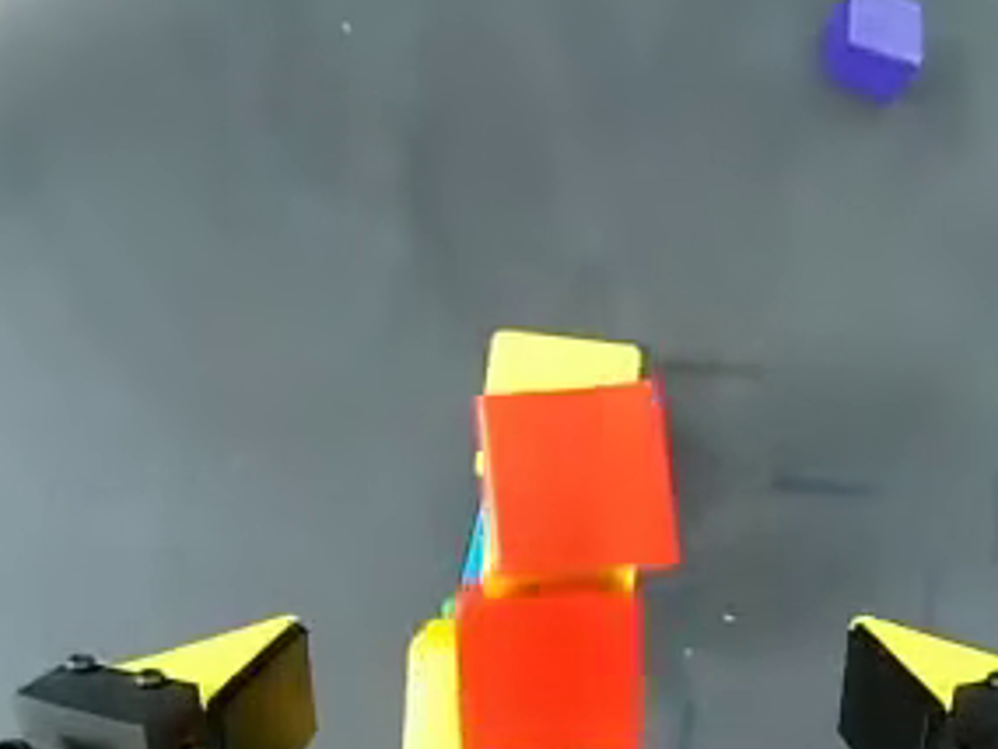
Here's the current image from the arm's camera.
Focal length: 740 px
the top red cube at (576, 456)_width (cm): 2.9
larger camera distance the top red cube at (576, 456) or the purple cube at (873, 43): purple cube
